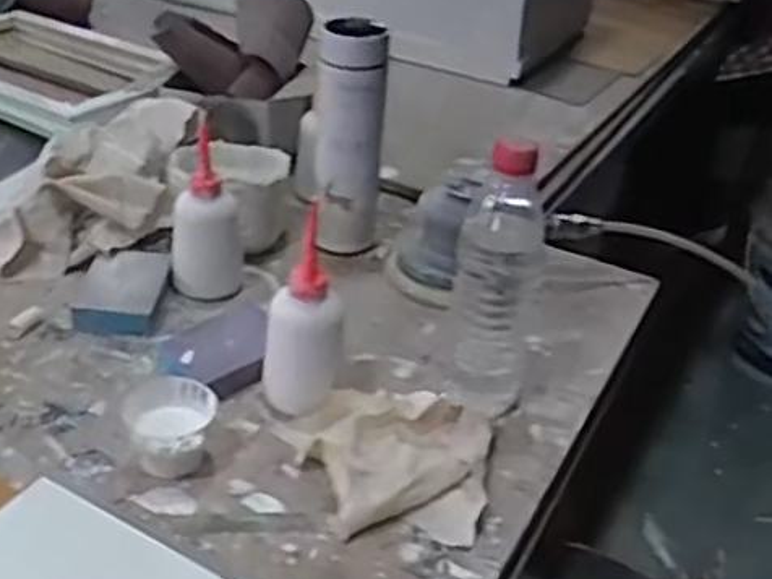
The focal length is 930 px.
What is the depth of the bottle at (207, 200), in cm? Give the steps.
Opposite edges: (206, 120), (206, 302)
Physical size ≈ 16.3 cm
Size in the image = 302 − 120 = 182 px
Depth = focal length × physical size / size in the image = 930 × 16.3 / 182 = 83.3 cm
